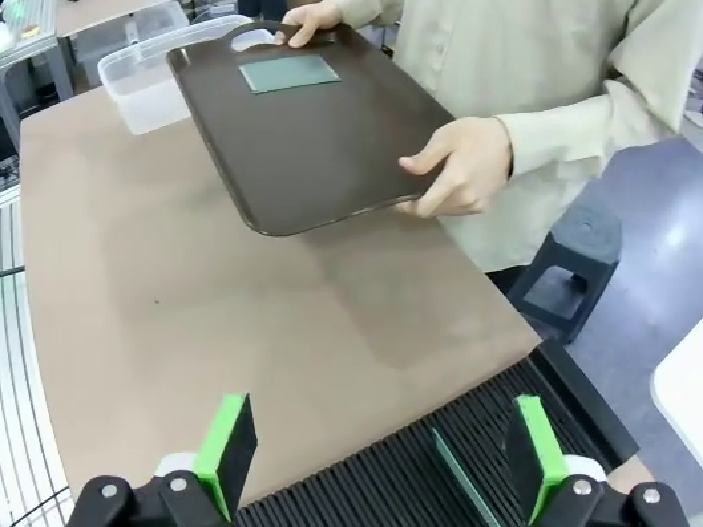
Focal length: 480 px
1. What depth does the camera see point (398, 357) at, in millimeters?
Roughly 558 mm
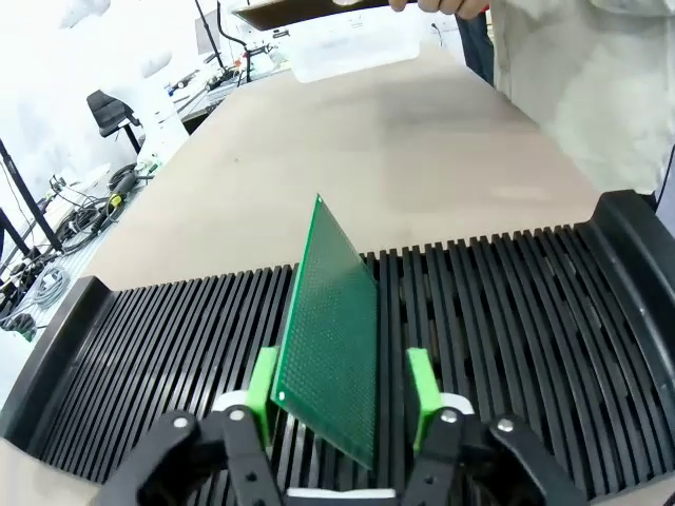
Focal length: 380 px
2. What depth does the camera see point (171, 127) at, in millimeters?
Roughly 949 mm
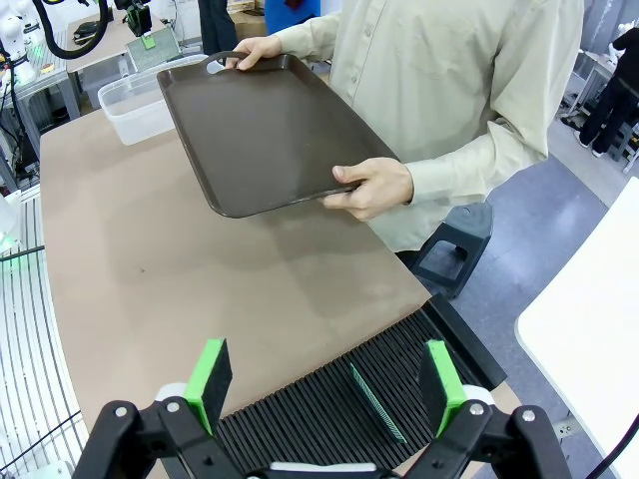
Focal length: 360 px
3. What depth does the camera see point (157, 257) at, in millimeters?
Roughly 588 mm
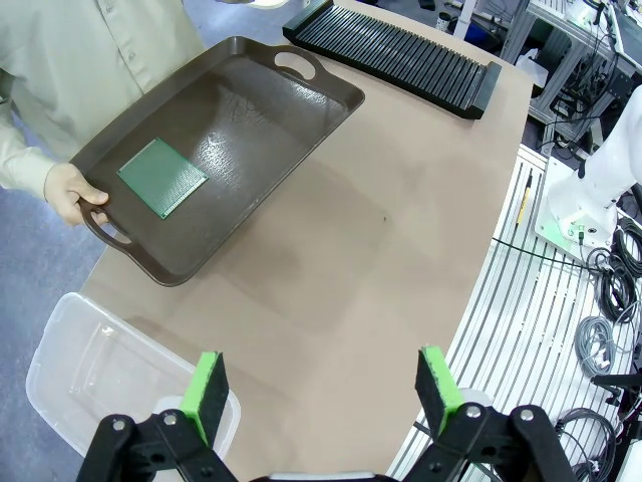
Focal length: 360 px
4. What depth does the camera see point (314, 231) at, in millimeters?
Roughly 590 mm
